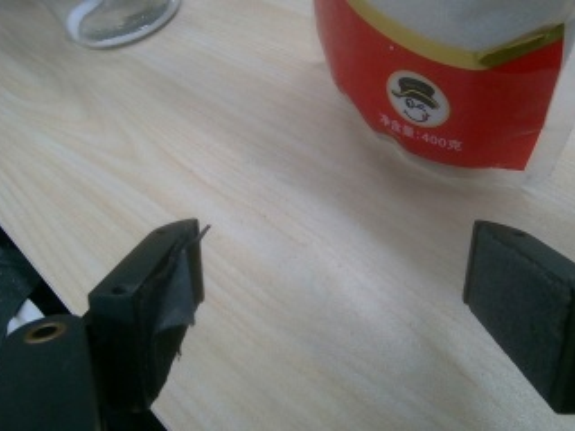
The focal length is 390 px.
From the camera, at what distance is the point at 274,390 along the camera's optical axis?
0.410 feet

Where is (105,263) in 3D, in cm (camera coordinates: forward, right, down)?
(16.3, -7.5, 2.0)

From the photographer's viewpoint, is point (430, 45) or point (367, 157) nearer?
point (430, 45)

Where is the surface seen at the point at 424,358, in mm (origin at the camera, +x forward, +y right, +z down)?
(121, 43, 45)

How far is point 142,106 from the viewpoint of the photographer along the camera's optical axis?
0.691 ft

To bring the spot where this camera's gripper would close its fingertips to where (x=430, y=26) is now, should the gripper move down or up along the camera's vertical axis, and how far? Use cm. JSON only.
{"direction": "up", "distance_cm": 5.5}

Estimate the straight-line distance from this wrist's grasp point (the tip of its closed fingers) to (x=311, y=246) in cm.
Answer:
3.7

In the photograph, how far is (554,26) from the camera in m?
0.09

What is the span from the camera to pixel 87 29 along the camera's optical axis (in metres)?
0.26

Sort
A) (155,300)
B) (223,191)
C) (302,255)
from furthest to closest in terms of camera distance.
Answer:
1. (223,191)
2. (302,255)
3. (155,300)

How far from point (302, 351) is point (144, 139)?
13.2 centimetres

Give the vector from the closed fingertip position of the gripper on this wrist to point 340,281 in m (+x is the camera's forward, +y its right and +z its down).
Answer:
(0.027, 0.007, 0.017)

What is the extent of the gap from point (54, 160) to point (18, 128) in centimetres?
4.3

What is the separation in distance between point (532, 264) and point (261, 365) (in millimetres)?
90

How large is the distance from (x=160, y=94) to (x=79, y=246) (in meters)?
0.09

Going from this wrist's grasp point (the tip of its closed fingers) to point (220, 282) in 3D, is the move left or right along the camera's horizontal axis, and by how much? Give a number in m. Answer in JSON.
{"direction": "left", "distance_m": 0.037}

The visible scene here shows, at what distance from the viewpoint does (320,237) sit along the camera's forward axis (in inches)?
5.91

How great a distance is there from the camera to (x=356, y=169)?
163mm

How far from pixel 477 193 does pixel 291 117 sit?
8.9 cm

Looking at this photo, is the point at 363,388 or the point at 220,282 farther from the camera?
the point at 220,282

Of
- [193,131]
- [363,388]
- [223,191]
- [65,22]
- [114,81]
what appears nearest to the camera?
[363,388]

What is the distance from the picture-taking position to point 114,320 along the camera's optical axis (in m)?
0.06

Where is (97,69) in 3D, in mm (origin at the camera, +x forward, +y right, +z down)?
(237, -114, -88)

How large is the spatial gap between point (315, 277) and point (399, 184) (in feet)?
0.17

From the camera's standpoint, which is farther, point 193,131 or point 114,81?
point 114,81

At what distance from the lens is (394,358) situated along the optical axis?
0.12m

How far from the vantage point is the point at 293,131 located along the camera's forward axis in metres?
0.18
